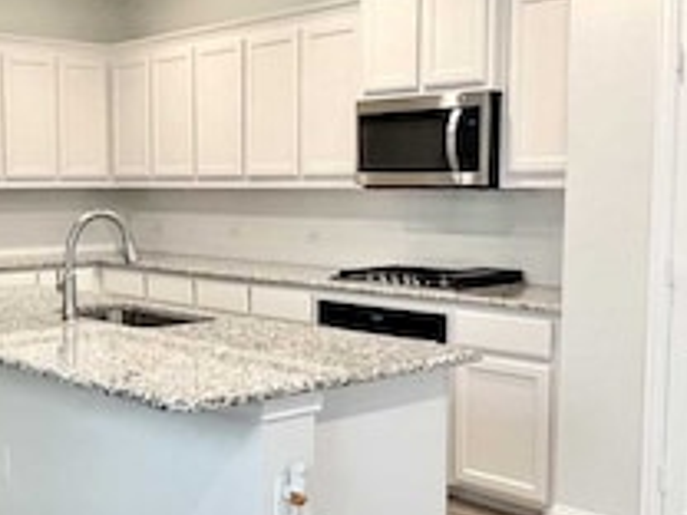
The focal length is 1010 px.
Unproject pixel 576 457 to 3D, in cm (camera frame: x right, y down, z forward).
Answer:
(82, 72, 382)

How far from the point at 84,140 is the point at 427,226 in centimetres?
238

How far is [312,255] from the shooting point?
18.7ft

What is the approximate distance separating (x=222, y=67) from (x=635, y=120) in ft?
8.83

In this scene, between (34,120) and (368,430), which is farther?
(34,120)

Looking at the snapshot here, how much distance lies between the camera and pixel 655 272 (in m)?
3.55

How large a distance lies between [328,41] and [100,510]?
9.82 ft

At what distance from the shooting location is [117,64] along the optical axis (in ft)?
20.6

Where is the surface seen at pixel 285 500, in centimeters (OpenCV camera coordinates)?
(-14, 56, 236)

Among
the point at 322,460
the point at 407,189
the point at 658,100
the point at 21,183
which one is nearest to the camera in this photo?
the point at 322,460

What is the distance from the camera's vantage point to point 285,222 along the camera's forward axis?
5.85 meters

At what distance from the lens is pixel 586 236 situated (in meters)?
3.74

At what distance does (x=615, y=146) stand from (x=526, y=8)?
32.7 inches

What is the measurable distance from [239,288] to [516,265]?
1339mm

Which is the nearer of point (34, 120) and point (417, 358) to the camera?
point (417, 358)

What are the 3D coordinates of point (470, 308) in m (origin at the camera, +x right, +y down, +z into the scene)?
(0.48, 0.20, 4.14)

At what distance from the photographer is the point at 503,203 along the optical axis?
15.6ft

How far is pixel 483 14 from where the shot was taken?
13.9ft

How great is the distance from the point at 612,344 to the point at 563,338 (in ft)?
0.68

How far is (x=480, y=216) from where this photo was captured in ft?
15.9

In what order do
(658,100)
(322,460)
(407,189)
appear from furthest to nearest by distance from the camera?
(407,189) → (658,100) → (322,460)

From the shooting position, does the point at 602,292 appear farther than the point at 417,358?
Yes

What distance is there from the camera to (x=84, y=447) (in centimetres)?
283
